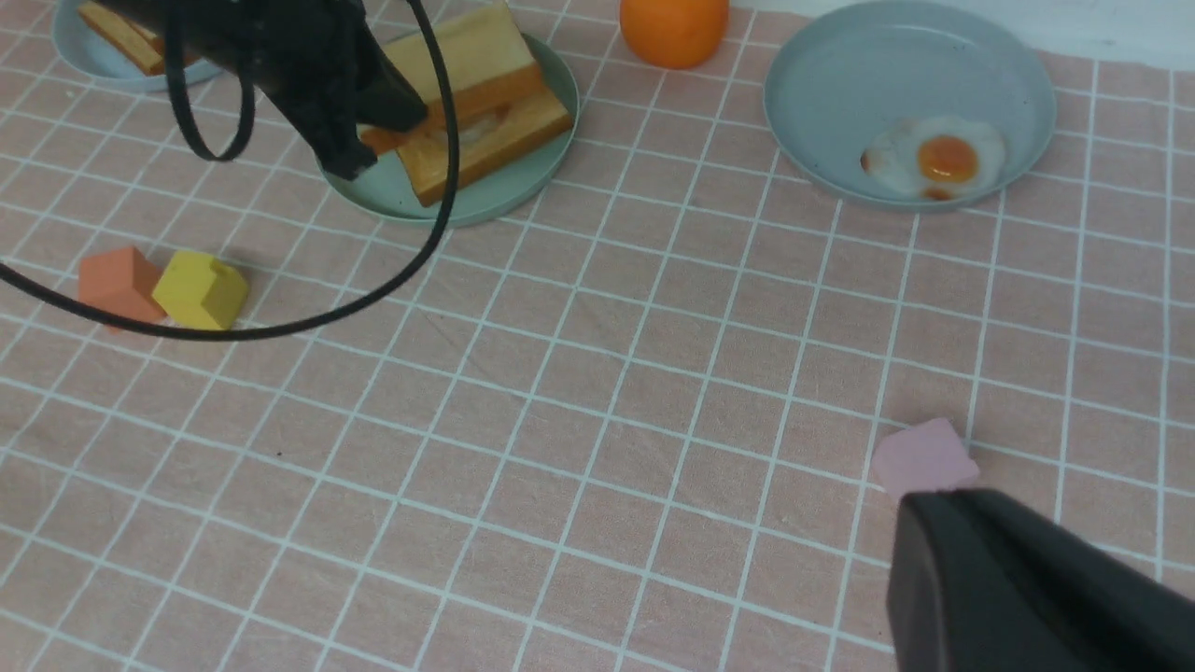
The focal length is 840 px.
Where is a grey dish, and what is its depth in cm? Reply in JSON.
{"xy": [893, 62], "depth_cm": 59.7}
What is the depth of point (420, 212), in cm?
56.6
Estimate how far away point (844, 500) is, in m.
0.443
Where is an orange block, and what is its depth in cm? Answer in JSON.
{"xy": [118, 273], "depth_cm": 52.3}
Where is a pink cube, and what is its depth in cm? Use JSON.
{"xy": [922, 463], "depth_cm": 41.1}
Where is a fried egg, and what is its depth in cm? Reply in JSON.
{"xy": [935, 157], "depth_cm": 54.2}
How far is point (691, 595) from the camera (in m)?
0.427
